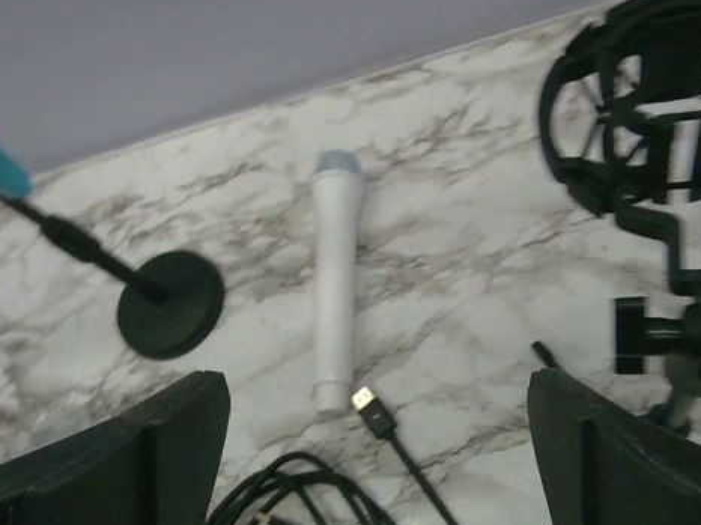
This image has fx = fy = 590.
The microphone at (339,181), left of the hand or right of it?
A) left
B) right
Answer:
A
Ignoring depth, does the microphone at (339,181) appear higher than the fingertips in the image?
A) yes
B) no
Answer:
A
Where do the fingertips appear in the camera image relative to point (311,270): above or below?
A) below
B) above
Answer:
A
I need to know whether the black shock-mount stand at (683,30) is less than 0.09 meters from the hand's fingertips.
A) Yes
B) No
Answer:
B
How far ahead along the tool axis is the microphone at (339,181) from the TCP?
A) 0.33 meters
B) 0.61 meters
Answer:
A
